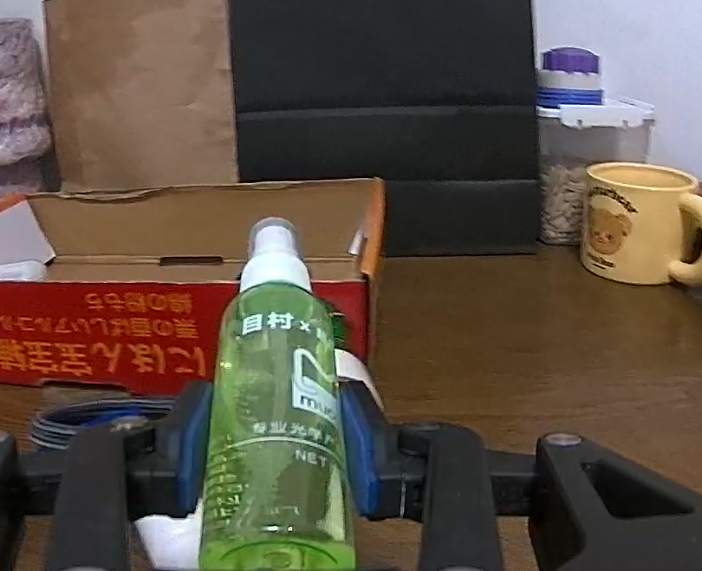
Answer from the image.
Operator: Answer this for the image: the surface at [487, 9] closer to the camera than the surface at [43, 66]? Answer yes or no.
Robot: yes
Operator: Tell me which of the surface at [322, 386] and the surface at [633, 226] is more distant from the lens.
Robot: Farther: the surface at [633, 226]
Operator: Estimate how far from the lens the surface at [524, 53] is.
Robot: The camera is 486 mm from the surface at [524, 53].
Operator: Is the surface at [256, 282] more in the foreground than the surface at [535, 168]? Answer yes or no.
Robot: yes
